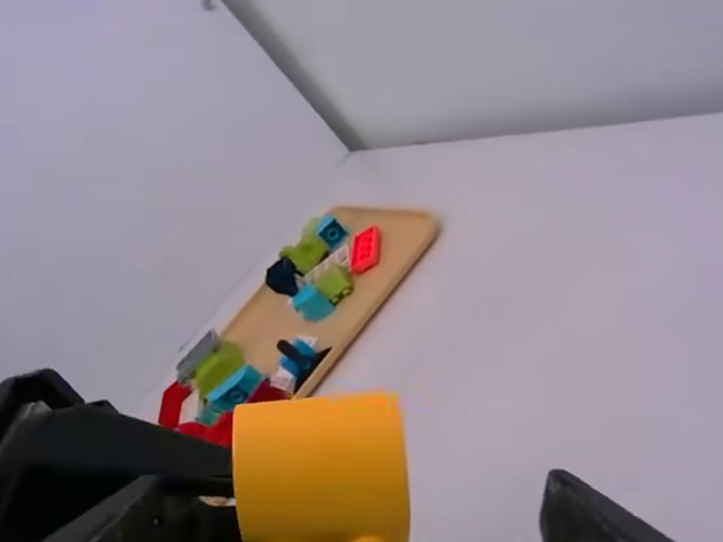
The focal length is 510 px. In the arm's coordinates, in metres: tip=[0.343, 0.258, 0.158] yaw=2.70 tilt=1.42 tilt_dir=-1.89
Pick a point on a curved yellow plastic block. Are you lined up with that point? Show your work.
Curved yellow plastic block: at (320, 466)
Spot straight below the gripper: (355, 501)
Gap right in the picture ≈ 0.000 m
Gap up in the picture ≈ 0.002 m
Picture right, in the arm's axes = (cos(yaw), sin(yaw)) = (cos(2.70), sin(2.70)) = (-0.904, 0.427)
Picture up, in the arm's axes = (-sin(yaw), cos(yaw)) = (-0.427, -0.904)
Move = gap right × picture right + gap up × picture up = 0.000 × (-0.904, 0.427) + 0.002 × (-0.427, -0.904) = (-0.001, -0.002) m
New position = tip + move = (0.343, 0.258) + (-0.001, -0.002) = (0.342, 0.256) m
Distance to move = √((-0.001)² + (-0.002)²) = 0.002 m
Lined up (within 0.02 m)? 0.002 < 0.02, so yes
